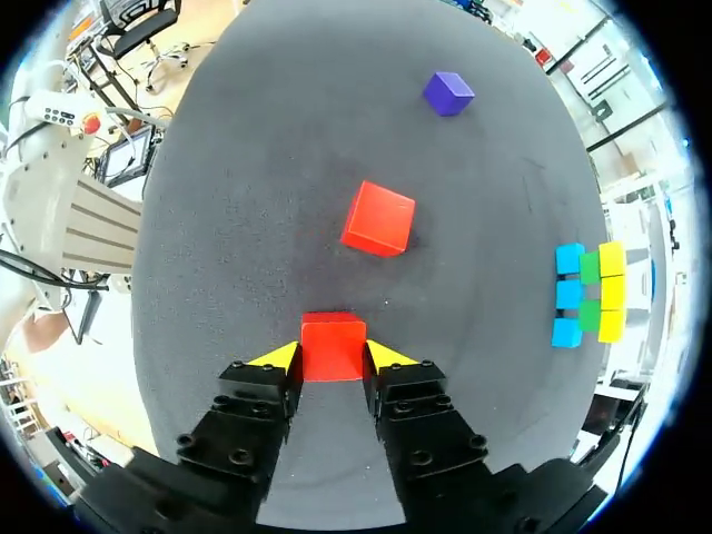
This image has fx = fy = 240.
depth order the purple cube at 448,94 vs the point at 526,149 - farther = point at 526,149
the point at 308,220 depth from viewpoint (inches) = 5.4
the purple cube at 448,94 → the point at 526,149 length (inches) = 5.1
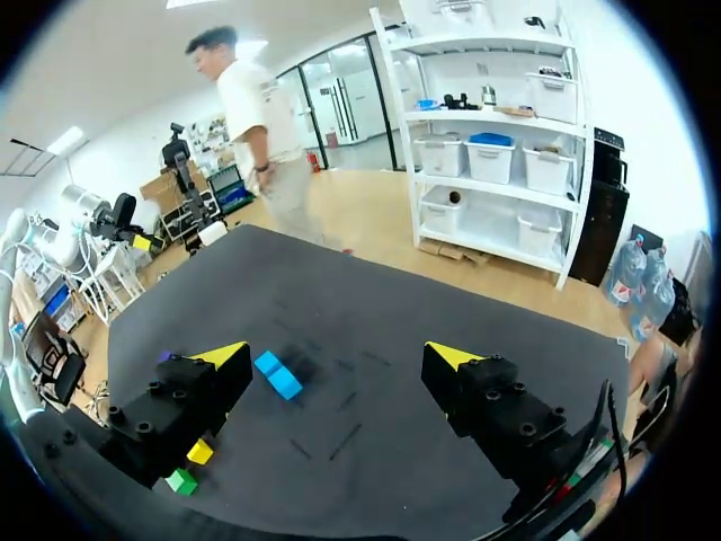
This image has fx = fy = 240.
depth order the point at 332,168 vs the dark table at 372,293 - farther = point at 332,168
the point at 220,196 depth from viewpoint (inches) = 134.1
the dark table at 372,293 → the point at 510,210 length (inches) = 61.5
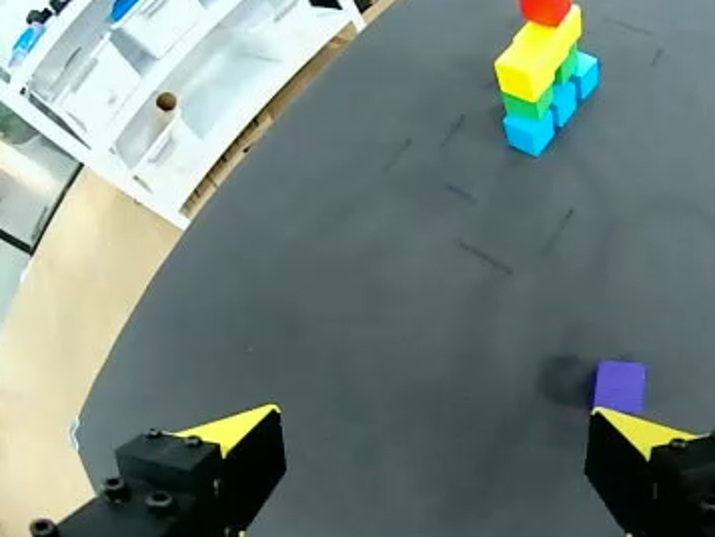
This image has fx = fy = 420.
depth order the point at 585,63 vs the point at 705,291 - farther = point at 585,63
the purple cube at 623,385 depth from viewpoint (inches) = 7.9
the purple cube at 623,385 → the point at 147,455 length (inches) = 9.3
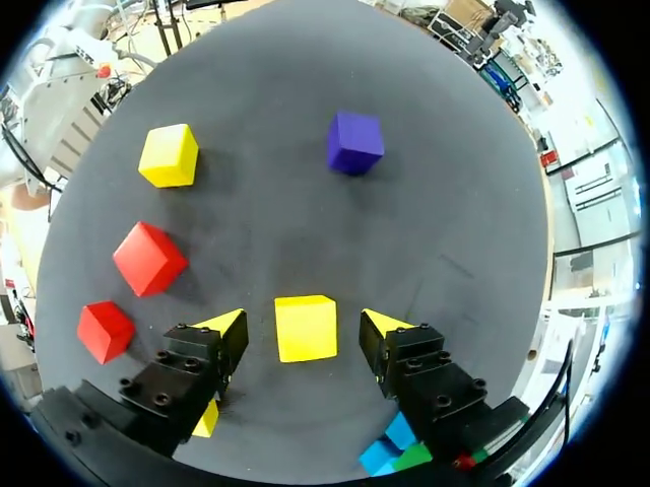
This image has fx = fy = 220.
depth order the point at 318,236 vs the point at 223,368 - farther = point at 318,236
the yellow cube at 305,326 depth from viewpoint (inches) = 3.7
the point at 318,236 → the yellow cube at 305,326 length (inches) = 2.3
